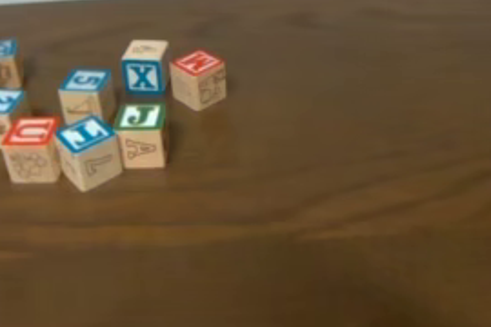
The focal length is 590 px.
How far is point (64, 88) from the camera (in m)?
0.409
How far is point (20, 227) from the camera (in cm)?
34.2
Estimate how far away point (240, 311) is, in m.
0.284
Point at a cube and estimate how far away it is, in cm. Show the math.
Pixel: (28, 144)
Opposite edges: (30, 119), (32, 182)
Size in the image = sqrt((32 - 30)^2 + (182 - 119)^2) = 63 px
Real size: about 4.0 cm
Depth = focal length * real size / size in the image = 590 * 4.0 / 63 = 37.5 cm
